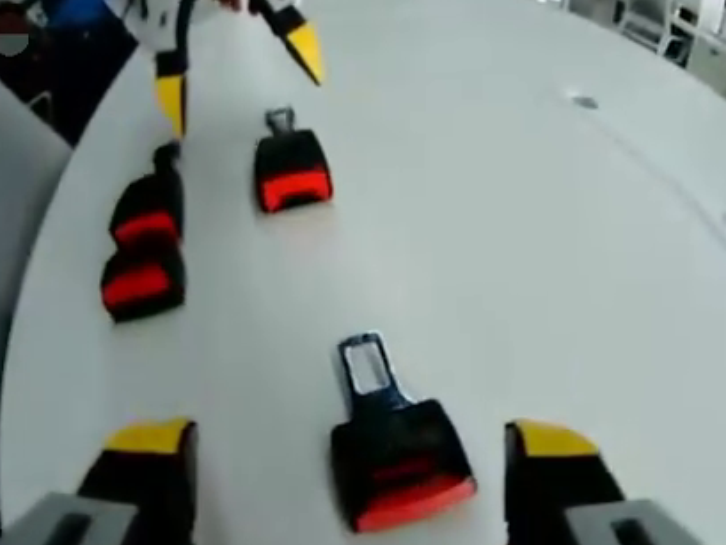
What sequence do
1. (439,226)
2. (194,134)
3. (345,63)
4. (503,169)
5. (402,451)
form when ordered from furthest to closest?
(345,63) → (194,134) → (503,169) → (439,226) → (402,451)

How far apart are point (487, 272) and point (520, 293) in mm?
24

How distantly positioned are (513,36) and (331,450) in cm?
68.9

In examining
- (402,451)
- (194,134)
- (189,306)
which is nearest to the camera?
(402,451)

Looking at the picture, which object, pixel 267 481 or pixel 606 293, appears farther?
pixel 606 293

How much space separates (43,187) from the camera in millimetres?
310

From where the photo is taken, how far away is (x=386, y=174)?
26.9 cm

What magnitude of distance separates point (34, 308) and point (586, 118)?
21.83 inches

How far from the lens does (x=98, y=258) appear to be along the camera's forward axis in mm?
233

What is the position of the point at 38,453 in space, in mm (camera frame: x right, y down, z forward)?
(-189, 111, 138)

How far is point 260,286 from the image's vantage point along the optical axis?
0.688ft

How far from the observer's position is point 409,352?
0.594 ft

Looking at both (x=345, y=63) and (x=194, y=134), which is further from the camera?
(x=345, y=63)

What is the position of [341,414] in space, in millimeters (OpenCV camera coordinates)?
(-9, 65, 162)

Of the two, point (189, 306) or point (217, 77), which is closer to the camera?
point (189, 306)

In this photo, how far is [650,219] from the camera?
0.23 meters

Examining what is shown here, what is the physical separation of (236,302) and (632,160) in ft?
1.21

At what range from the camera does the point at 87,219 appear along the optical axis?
0.868ft

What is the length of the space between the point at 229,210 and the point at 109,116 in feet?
1.19

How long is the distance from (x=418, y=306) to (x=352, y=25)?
59.2 centimetres

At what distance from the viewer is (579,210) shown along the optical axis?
0.24 meters

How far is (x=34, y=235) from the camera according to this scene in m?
0.28

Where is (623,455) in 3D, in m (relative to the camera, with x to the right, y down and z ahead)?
(0.131, 0.090, 0.135)
